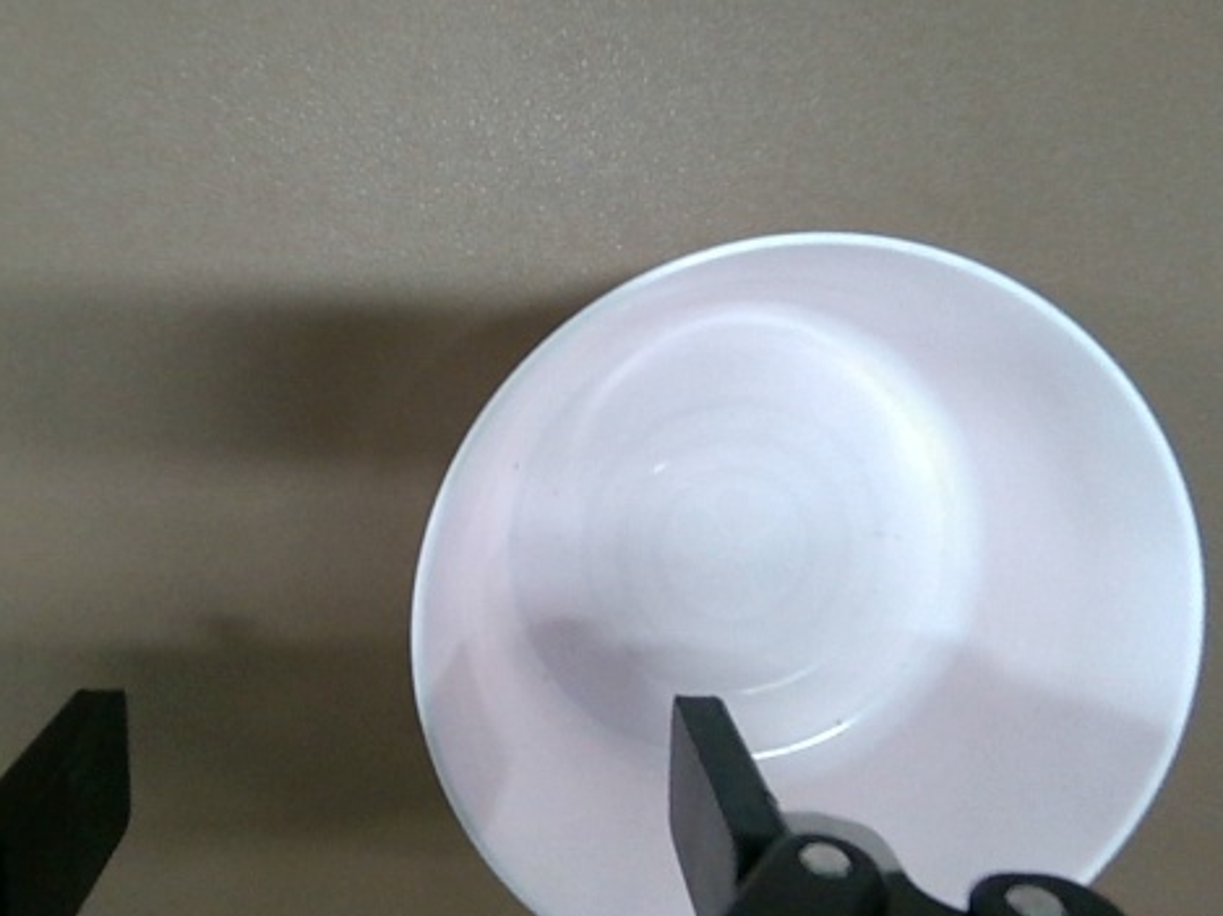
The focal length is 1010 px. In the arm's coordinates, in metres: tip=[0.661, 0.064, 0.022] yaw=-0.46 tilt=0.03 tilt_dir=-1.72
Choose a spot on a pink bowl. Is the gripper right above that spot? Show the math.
Pink bowl: pixel (809, 564)
Going straight down, the gripper lands at: (410, 633)
Error right in the picture: about 0.077 m
Error up in the picture: about 0.013 m
Picture right, in the arm's axes = (cos(yaw), sin(yaw)) = (cos(-0.46), sin(-0.46)) = (0.896, -0.444)
Picture up, in the arm's axes = (-sin(yaw), cos(yaw)) = (0.444, 0.896)
Move = error right * picture right + error up * picture up = 0.077 * (0.896, -0.444) + 0.013 * (0.444, 0.896) = (0.075, -0.023) m
Goal = tip + move = (0.661, 0.064) + (0.075, -0.023) = (0.736, 0.041) m
Length of the move = sqrt(0.075^2 + (-0.023)^2) = 0.078 m
Lined up (within 0.02 m)? 0.078 >= 0.02, so no
